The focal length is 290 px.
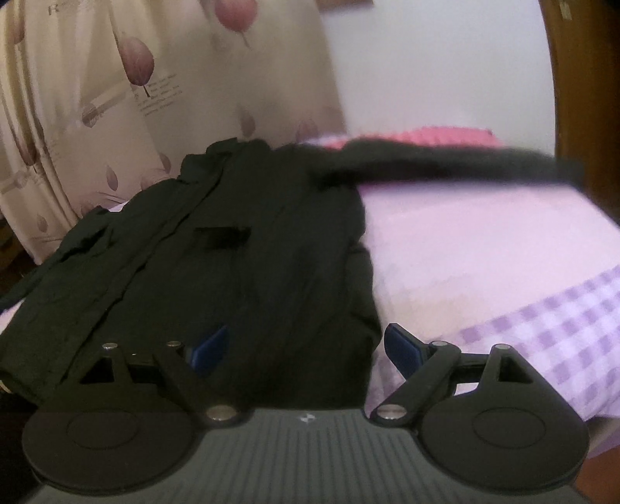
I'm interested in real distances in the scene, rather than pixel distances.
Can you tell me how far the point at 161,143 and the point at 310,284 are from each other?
682mm

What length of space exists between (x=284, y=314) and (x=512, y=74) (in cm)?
78.3

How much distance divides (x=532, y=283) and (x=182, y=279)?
12.15 inches

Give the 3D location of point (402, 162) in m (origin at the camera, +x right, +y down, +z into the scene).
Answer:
(0.117, -0.124, 0.334)

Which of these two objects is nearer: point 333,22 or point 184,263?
point 184,263

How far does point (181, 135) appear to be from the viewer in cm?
63.3

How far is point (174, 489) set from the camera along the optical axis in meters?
0.03

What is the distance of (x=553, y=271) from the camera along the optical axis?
0.18m

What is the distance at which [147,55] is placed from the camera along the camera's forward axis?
0.47 metres

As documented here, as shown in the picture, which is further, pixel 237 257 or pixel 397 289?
pixel 237 257

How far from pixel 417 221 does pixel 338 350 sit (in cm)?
19.0

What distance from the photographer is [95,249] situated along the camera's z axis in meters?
0.43

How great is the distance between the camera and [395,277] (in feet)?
0.74

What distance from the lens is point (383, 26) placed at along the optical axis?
1.533 feet

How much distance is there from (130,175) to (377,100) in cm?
72.9

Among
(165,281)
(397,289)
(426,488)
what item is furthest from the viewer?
(165,281)

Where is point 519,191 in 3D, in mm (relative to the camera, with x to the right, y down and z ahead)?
(261, -86, 282)

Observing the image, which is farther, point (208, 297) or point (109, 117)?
point (109, 117)

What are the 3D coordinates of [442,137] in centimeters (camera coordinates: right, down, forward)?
(27.3, -25.4, 50.8)

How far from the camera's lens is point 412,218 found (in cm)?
28.8

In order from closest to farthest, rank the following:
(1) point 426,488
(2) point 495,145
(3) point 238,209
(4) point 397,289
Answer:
1. (1) point 426,488
2. (4) point 397,289
3. (3) point 238,209
4. (2) point 495,145

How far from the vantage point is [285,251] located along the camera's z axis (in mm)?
254

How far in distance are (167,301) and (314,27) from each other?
0.60m
